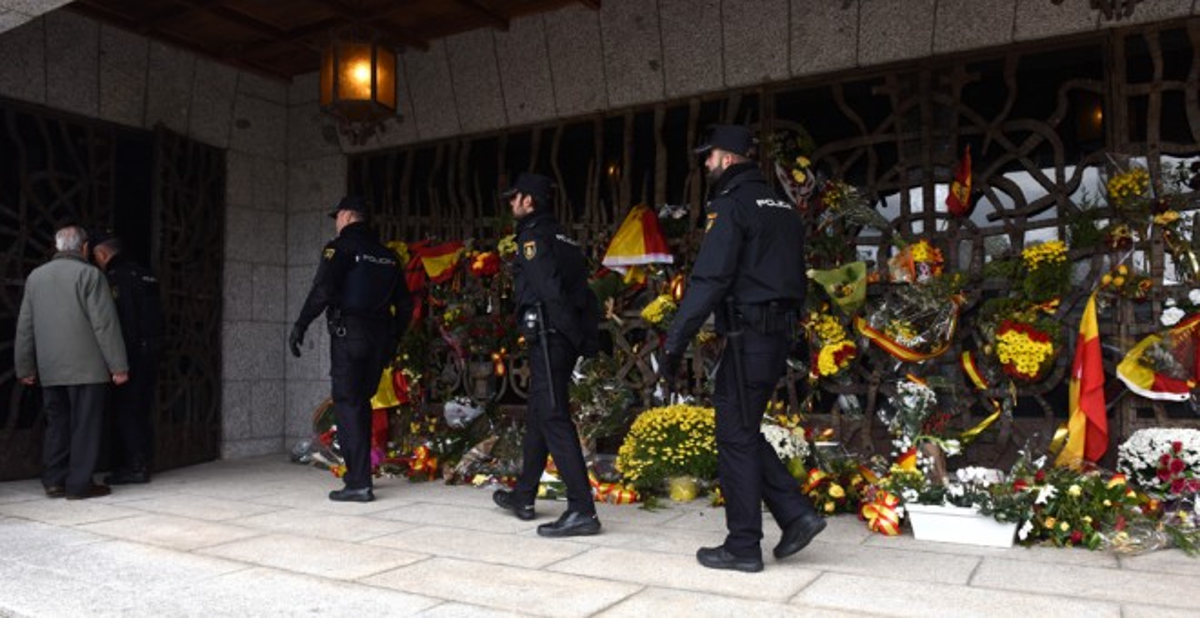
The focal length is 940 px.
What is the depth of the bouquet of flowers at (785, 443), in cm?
604.5
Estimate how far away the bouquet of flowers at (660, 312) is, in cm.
709.4
